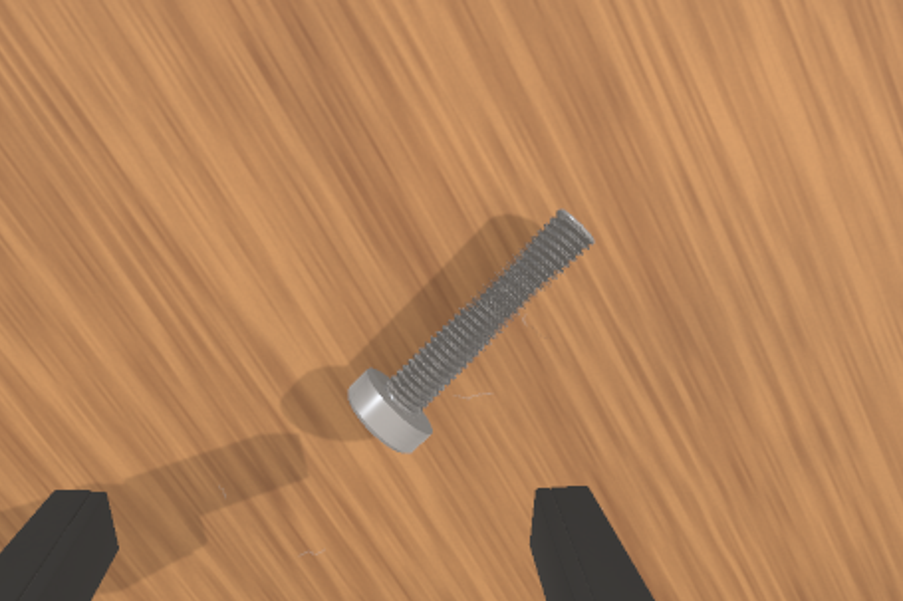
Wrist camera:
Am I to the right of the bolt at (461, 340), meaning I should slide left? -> No
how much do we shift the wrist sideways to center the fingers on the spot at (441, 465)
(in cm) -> Right 2.3 centimetres
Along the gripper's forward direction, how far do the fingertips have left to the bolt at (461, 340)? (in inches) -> 1.4 inches
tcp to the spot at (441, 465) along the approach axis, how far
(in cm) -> 4.4 centimetres
